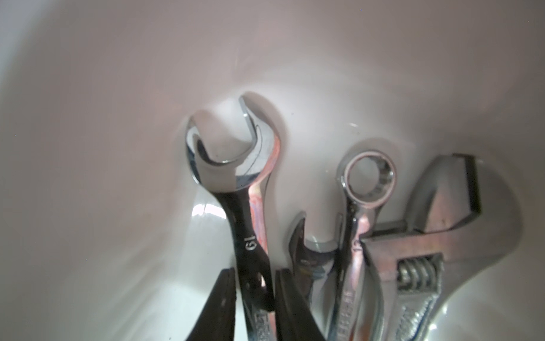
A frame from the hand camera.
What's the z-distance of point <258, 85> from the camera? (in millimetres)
~83 millimetres.
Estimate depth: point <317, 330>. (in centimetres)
~6.2 centimetres.
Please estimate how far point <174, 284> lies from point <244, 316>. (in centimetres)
~4.3 centimetres.
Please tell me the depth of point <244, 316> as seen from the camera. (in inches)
~3.9 inches.
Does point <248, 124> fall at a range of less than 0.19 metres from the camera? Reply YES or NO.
YES.
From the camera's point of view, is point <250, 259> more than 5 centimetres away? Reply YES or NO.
YES.
